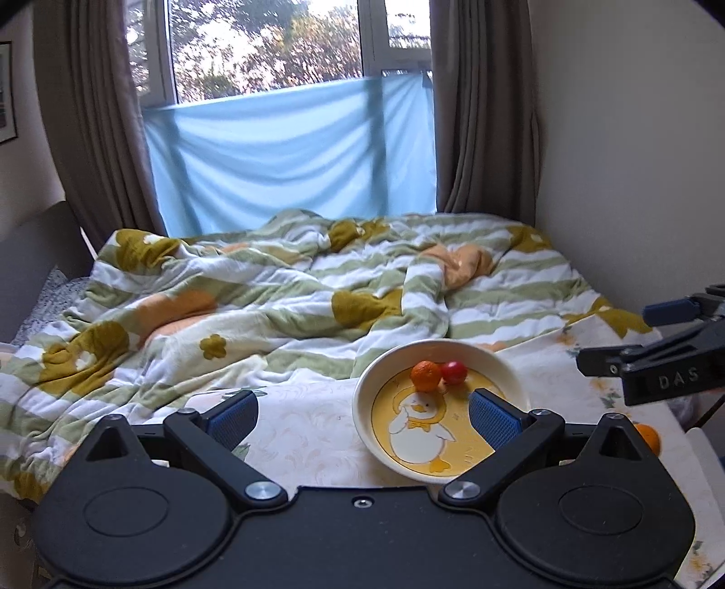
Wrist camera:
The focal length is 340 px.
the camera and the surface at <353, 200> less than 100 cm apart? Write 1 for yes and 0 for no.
0
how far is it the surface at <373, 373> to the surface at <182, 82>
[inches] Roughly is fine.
About 59 in.
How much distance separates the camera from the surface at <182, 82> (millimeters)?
Its depth is about 1055 mm.
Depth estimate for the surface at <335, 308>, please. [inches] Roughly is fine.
It's roughly 31 in from the lens.
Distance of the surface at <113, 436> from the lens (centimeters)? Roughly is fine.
The camera is 8 cm from the surface at <113, 436>.
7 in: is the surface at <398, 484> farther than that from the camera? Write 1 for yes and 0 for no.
1
